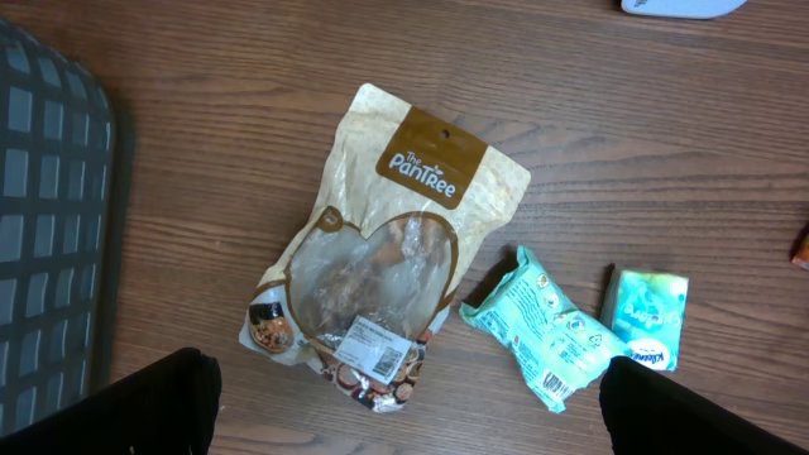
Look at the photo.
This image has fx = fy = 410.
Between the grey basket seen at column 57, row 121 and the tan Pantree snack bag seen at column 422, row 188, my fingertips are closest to the tan Pantree snack bag.
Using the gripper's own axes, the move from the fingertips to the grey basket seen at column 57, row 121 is 21.3 centimeters to the left, 2.1 centimeters up and 18.1 centimeters forward.
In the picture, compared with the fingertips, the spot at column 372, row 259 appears higher.
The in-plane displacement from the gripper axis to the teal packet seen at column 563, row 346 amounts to 12.0 centimeters to the right and 14.5 centimeters down.
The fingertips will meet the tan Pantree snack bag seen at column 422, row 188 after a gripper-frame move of 1.3 centimeters to the right, 3.6 centimeters down and 21.6 centimeters forward.
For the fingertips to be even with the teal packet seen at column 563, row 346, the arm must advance 16.9 centimeters.
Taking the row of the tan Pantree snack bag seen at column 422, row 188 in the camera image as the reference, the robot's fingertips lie below it.
